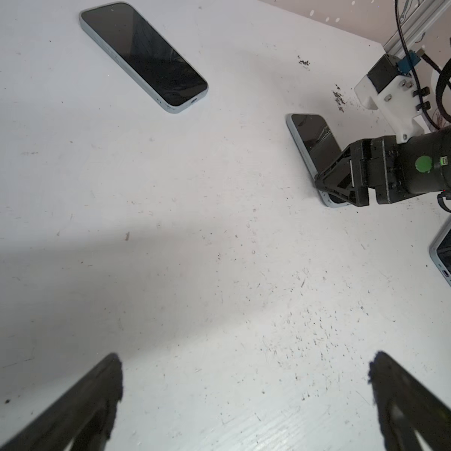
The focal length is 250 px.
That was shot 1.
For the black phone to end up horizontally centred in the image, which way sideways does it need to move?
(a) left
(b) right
(b) right
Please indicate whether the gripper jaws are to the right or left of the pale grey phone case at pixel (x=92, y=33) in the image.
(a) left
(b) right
(b) right
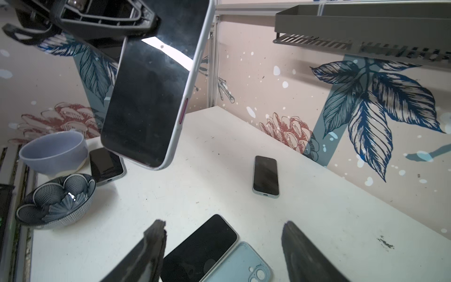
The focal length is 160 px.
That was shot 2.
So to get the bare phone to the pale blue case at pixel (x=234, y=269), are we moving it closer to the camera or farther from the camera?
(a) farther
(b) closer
(b) closer
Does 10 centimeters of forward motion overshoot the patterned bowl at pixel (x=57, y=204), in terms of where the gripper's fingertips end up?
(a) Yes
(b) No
(b) No
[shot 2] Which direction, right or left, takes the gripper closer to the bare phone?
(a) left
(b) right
(b) right
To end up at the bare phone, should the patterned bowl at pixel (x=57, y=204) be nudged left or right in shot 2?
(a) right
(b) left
(a) right
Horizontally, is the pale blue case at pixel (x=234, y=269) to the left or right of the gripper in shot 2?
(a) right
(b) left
(a) right
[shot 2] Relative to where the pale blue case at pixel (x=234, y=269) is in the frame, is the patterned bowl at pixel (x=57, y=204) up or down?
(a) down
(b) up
(b) up
